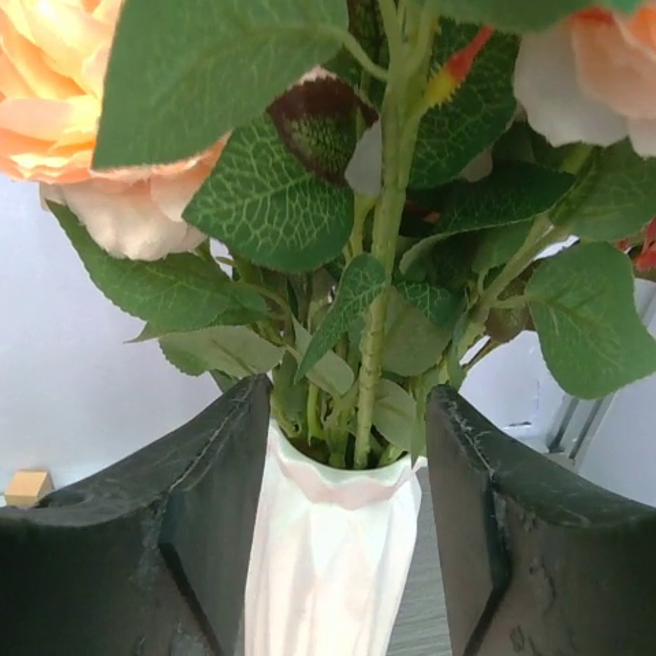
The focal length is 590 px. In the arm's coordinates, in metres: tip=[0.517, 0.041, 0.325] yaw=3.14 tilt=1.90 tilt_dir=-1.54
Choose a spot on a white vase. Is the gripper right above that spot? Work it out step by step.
White vase: pixel (334, 539)
Where the gripper would land: (344, 396)
Error right in the image ≈ 0.004 m
Error up in the image ≈ 0.036 m, ignoring height (the point only appears below the landing spot because of the viewpoint)
Image right, in the arm's axes = (cos(yaw), sin(yaw)) = (cos(3.14), sin(3.14)) = (-1.000, 0.002)
Image up, in the arm's axes = (-sin(yaw), cos(yaw)) = (-0.002, -1.000)
Move = error right · image right + error up · image up = 0.004 · (-1.000, 0.002) + 0.036 · (-0.002, -1.000) = (-0.004, -0.036) m
New position = tip + move = (0.517, 0.041) + (-0.004, -0.036) = (0.513, 0.005) m
Distance to move = √((-0.004)² + (-0.036)²) = 0.036 m
Lined up (within 0.02 m)? 0.036 ≥ 0.02, so no
